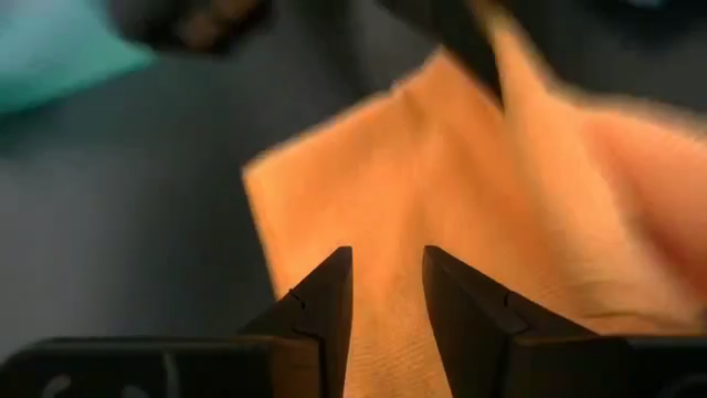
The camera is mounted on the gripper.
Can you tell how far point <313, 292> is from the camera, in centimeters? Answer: 7.4 cm.
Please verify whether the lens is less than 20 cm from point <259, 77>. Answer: No.
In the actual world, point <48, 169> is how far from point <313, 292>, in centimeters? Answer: 29.9 cm.
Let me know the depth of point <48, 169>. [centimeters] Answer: 26.7 cm.
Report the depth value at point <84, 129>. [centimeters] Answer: 28.1 cm.
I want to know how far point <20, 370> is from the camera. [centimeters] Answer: 3.5 cm.
